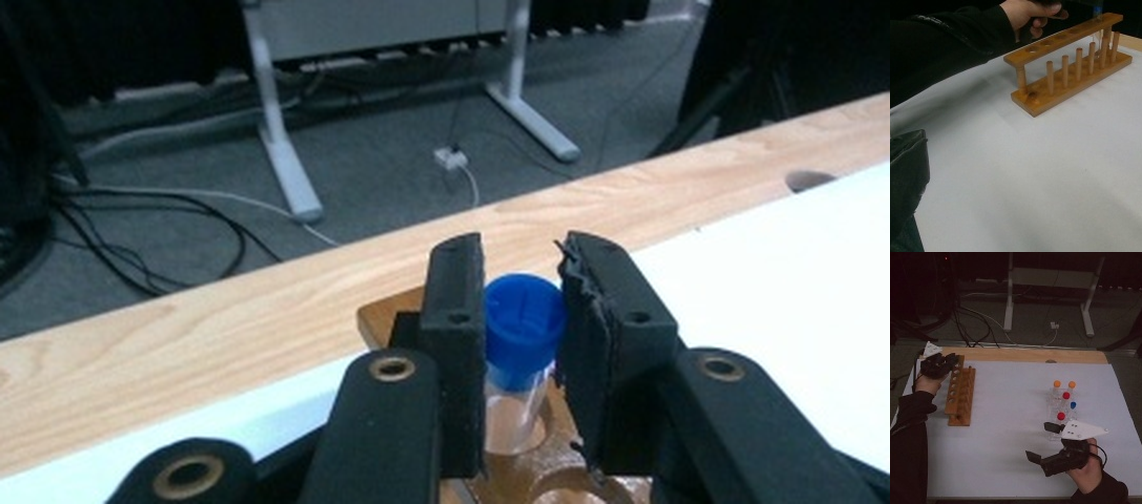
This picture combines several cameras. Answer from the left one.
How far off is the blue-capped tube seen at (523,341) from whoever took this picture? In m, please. 0.091
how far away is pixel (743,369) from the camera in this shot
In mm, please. 68
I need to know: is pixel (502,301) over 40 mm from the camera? yes
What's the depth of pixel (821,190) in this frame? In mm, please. 358
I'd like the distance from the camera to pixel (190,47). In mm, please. 1835
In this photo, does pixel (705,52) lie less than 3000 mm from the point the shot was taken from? yes
